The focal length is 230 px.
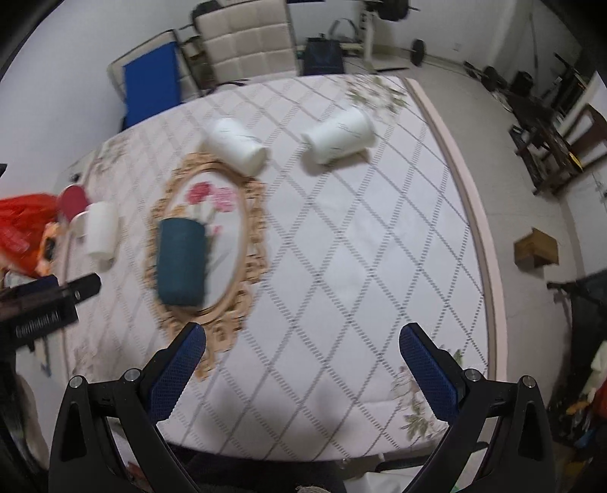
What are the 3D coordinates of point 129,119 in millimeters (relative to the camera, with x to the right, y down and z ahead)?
(-788, -633, 711)

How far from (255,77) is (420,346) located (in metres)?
1.21

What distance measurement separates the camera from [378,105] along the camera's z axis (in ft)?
1.19

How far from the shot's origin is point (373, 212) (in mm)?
307

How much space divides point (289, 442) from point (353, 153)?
42.7 centimetres

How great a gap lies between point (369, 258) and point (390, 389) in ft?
0.56

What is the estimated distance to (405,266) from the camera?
28.4 cm

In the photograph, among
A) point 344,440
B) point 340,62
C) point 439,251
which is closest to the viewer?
point 344,440

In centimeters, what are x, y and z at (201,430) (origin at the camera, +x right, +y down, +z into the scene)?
(-14.5, 24.8, 24.5)

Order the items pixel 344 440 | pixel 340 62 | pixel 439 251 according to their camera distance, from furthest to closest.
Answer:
pixel 340 62, pixel 439 251, pixel 344 440

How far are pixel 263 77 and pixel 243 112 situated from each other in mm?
734

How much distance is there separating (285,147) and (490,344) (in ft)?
1.45

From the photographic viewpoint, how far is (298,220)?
31.3 cm

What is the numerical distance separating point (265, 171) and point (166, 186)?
186mm

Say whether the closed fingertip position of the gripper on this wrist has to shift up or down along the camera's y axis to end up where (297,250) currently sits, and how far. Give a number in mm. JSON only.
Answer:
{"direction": "up", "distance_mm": 45}

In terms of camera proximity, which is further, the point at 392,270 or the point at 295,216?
the point at 295,216

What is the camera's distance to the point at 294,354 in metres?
0.27

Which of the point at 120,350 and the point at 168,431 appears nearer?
the point at 168,431

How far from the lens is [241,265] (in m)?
0.30

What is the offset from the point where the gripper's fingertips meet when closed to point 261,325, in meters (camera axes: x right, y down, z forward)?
(-0.051, 0.048, 0.153)

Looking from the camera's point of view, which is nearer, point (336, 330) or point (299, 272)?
point (336, 330)

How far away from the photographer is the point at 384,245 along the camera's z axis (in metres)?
0.29

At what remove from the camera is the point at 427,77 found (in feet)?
4.53

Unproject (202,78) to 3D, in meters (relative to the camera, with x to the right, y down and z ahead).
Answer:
(-0.594, -1.072, 1.004)

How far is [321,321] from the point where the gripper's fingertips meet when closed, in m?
0.15

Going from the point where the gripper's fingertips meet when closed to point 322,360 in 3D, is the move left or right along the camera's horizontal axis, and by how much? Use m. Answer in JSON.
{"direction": "right", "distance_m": 0.024}

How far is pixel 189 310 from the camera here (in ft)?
0.97
